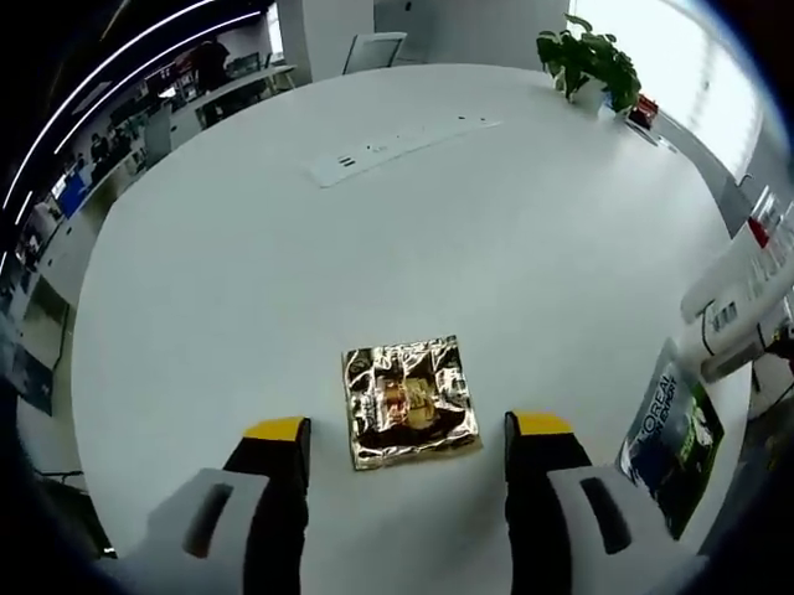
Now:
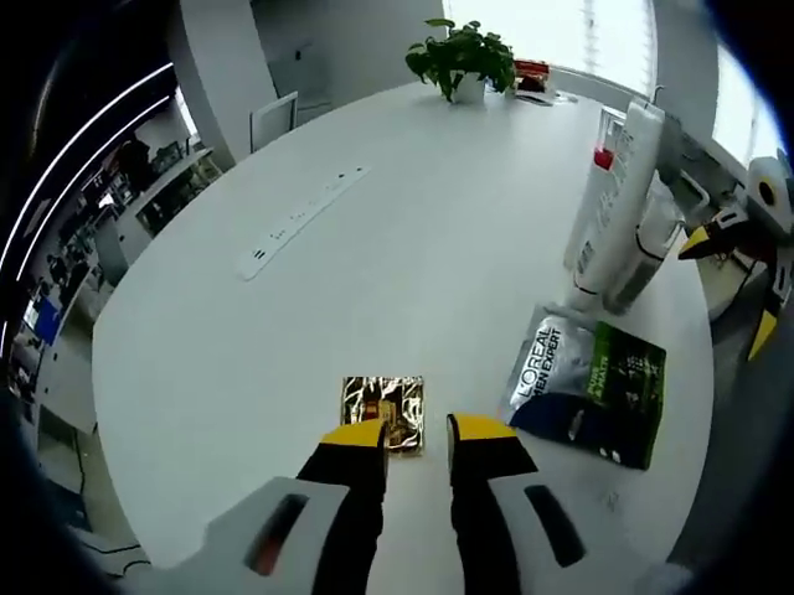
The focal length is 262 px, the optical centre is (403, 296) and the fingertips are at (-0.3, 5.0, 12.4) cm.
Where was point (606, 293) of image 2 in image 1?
[714, 358]
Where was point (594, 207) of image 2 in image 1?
[746, 273]
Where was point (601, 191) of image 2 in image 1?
[753, 261]
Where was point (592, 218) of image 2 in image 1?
[740, 282]
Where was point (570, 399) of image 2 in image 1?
[668, 457]
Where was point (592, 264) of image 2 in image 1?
[729, 327]
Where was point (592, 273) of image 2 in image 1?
[726, 335]
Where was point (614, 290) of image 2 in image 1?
[719, 359]
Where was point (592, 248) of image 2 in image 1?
[736, 311]
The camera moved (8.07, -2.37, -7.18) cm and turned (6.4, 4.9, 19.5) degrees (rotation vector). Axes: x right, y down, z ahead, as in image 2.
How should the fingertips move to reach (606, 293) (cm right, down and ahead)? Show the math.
Same point in image 1: (714, 358)
Lens distortion: too large to triangulate
Depth ≈ 18.9 cm
Right of the camera ≈ 18.7 cm
Down from the camera ≈ -0.3 cm
Offset = (right, down, depth) - fingertips = (18.7, -0.3, 18.9) - (-0.3, 5.0, 12.4) = (19.0, -5.3, 6.5) cm
Would the fingertips close on that exact spot? no
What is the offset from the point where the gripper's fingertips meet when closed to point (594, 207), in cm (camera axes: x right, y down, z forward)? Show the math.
Same point in image 1: (746, 273)
Lens distortion: too large to triangulate
Depth ≈ 16.4 cm
Right of the camera ≈ 15.8 cm
Down from the camera ≈ -7.3 cm
Offset = (right, down, depth) - fingertips = (15.8, -7.3, 16.4) - (-0.3, 5.0, 12.4) = (16.1, -12.3, 4.0) cm
Would the fingertips close on that exact spot? no
